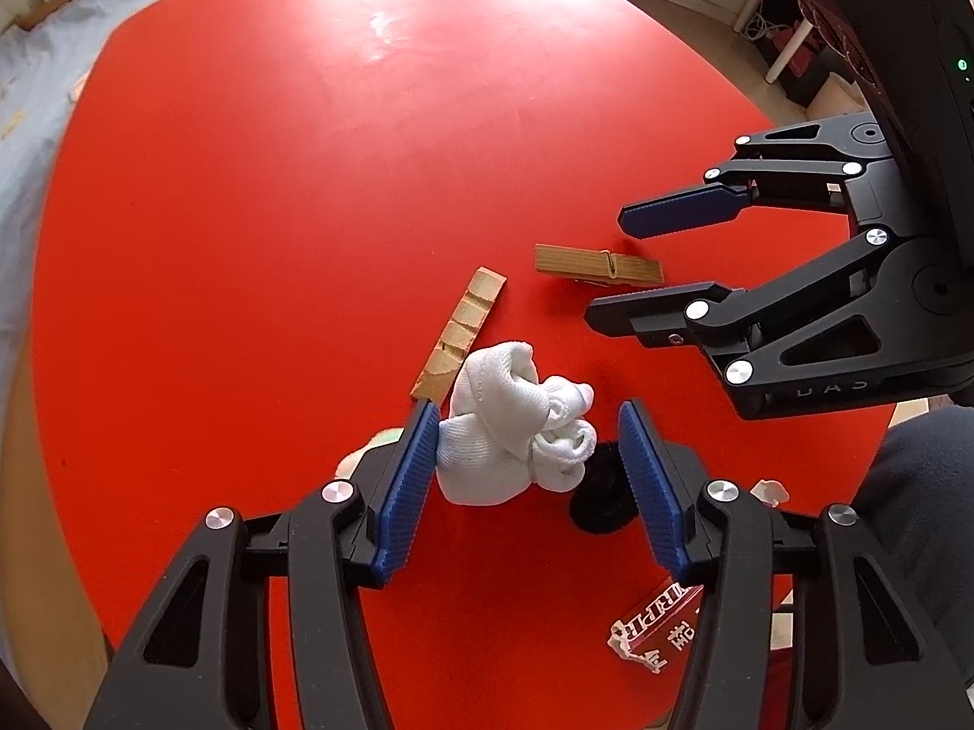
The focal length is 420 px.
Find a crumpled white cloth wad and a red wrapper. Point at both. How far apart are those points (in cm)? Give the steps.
Crumpled white cloth wad: pixel (518, 426), depth ≈ 10.3 cm
Red wrapper: pixel (652, 624), depth ≈ 11.3 cm
Gap in the image plane ≈ 9.5 cm
Depth gap = 11.3 − 10.3 = 1.0 cm
Total distance = √(gap in the image plane² + depth gap²) = √(9.5² + 1.0²) = 9.6 cm
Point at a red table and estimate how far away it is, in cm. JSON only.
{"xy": [286, 152], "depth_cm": 17.9}
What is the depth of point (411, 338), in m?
0.154
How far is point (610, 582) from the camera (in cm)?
12.8
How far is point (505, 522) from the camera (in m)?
0.132
